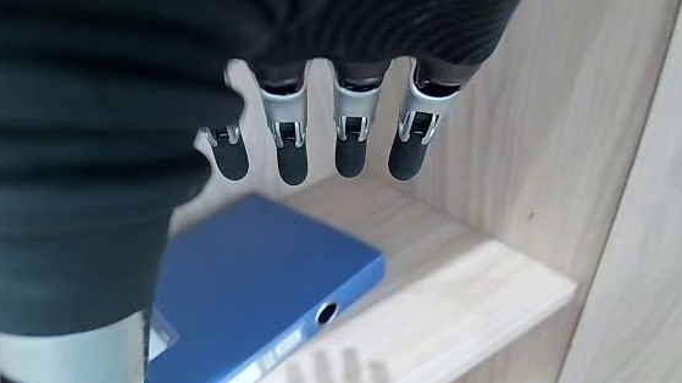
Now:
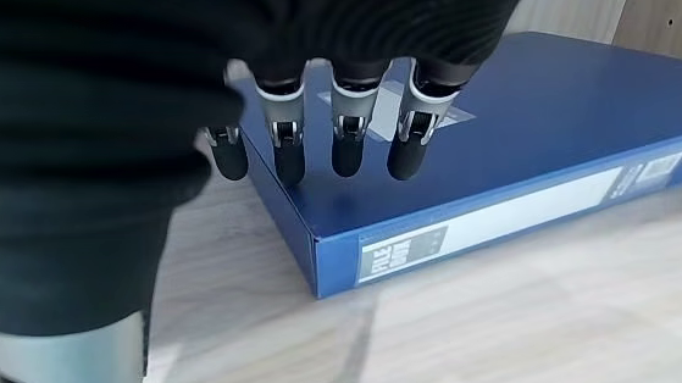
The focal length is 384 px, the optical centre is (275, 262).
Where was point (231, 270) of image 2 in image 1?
out of view
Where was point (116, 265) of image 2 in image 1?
on the gripper
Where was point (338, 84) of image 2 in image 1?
on the gripper
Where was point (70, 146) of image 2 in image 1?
on the gripper
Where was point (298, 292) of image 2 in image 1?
out of view
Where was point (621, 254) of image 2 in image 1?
[267, 380]
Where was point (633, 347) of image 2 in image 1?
out of view
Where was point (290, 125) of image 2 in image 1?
on the gripper
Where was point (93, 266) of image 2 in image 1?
on the gripper
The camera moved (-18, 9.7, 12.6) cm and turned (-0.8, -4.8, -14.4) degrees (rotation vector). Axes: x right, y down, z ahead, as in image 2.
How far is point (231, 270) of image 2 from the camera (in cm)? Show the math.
Match in image 1: out of view, so can't triangulate
Estimated depth ≈ 21.4 cm
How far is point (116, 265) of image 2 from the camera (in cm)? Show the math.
Match in image 1: it moves with the camera, so can't triangulate
Estimated depth ≈ 5.9 cm
